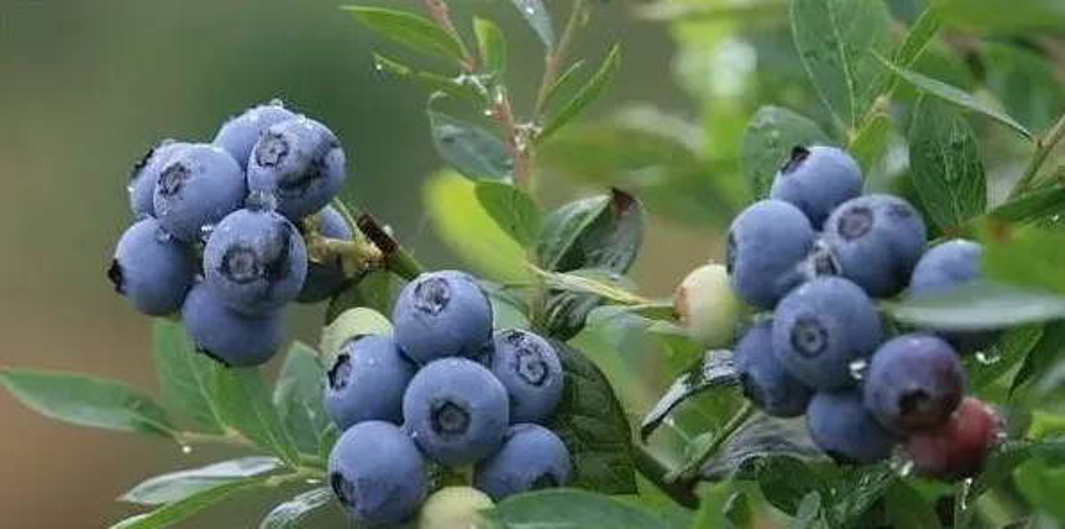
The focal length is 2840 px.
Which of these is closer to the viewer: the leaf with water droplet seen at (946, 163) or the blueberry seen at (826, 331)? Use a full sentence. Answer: Checking the leaf with water droplet seen at (946, 163) against the blueberry seen at (826, 331), the one with less depth is the blueberry.
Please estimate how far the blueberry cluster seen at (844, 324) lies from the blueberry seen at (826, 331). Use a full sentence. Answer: The 3D distance between the blueberry cluster seen at (844, 324) and the blueberry seen at (826, 331) comes to 0.3 centimeters.
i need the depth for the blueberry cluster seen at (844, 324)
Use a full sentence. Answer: Along the camera's viewing axis, the blueberry cluster seen at (844, 324) is 38.9 centimeters out.
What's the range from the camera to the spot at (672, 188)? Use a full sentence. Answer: From where the picture was taken, the spot at (672, 188) is about 64.5 centimeters away.
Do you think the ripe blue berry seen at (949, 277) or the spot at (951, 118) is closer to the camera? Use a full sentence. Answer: Of the spot at (951, 118) and the ripe blue berry seen at (949, 277), the one nearer the lens is the ripe blue berry seen at (949, 277).
